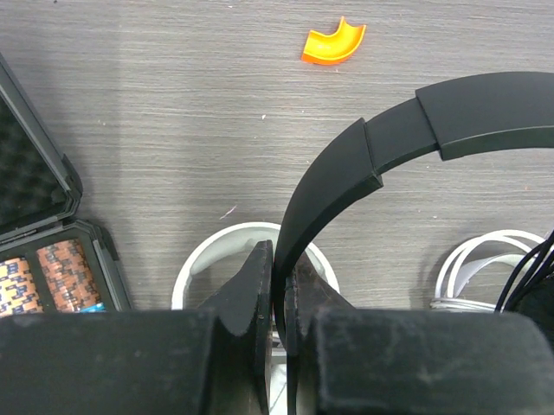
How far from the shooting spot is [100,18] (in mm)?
447

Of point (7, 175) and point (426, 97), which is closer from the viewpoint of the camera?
point (426, 97)

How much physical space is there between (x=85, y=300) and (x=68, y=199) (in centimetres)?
9.8

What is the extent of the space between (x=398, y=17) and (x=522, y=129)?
19.13 inches

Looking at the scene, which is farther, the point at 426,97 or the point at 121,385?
the point at 426,97

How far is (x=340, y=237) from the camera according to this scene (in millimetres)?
453

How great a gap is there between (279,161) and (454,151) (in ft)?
1.235

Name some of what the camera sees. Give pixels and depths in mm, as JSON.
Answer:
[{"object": "thin black headband", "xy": [479, 108], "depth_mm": 84}]

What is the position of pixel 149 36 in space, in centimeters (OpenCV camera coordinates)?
(-15.3, -20.5, 45.1)

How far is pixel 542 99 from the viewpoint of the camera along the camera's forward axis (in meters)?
0.082

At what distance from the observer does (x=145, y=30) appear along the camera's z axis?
1.481ft

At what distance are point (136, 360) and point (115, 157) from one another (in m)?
0.443

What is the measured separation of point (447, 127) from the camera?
84 mm

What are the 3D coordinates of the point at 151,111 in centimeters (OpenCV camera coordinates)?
(-14.8, -11.3, 44.3)

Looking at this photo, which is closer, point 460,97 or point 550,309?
point 460,97

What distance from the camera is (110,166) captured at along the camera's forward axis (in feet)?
1.419

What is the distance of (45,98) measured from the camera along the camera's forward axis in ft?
1.415

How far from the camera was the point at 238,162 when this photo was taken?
0.449 meters
